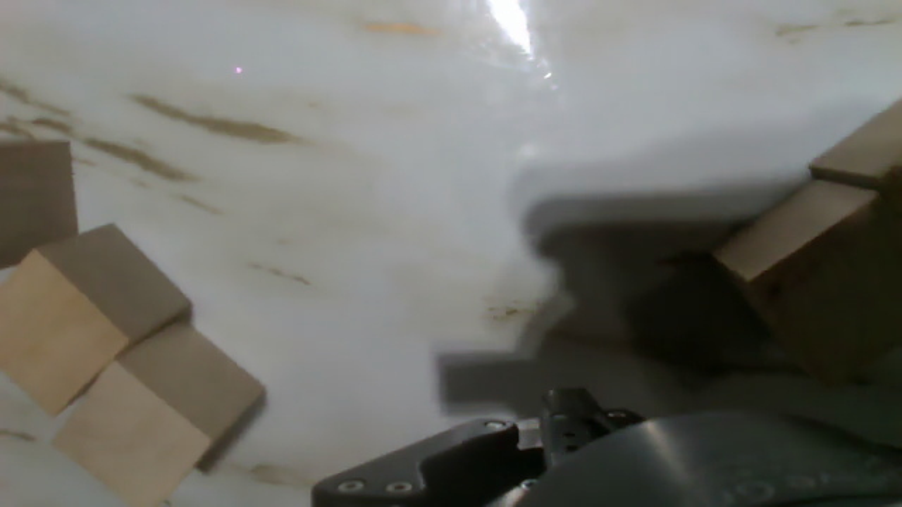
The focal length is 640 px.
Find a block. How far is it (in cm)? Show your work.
Position in the image: (89, 297)
Opposite edges: (30, 253), (113, 359)
Span in the image = sqrt((113 - 30)^2 + (359 - 253)^2) = 135 px
True span: about 4.8 cm
Distance from the camera = focal length * true span / span in the image = 640 * 4.8 / 135 = 22.8 cm
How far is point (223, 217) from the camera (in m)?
0.275
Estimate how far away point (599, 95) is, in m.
0.250
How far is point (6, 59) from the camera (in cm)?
26.9
